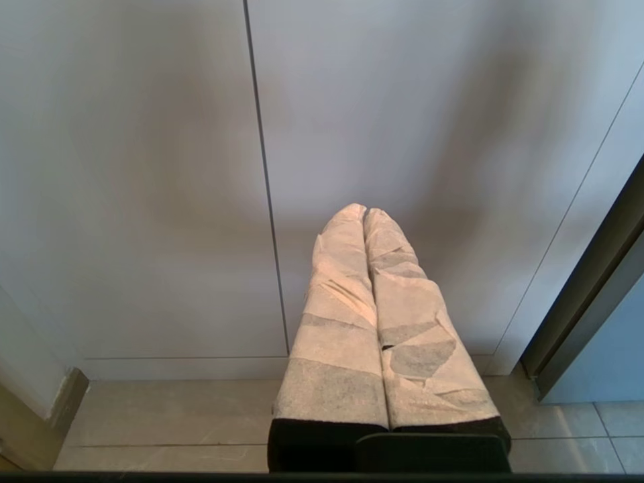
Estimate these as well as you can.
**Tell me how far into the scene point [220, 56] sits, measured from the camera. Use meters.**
roughly 0.497 m

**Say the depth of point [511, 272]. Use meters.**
roughly 0.793 m

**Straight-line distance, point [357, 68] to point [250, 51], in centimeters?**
roughly 12.4 cm

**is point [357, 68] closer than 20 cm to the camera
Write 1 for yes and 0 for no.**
0

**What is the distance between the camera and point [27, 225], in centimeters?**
roughly 66.2 cm

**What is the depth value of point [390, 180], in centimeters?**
roughly 63.5 cm

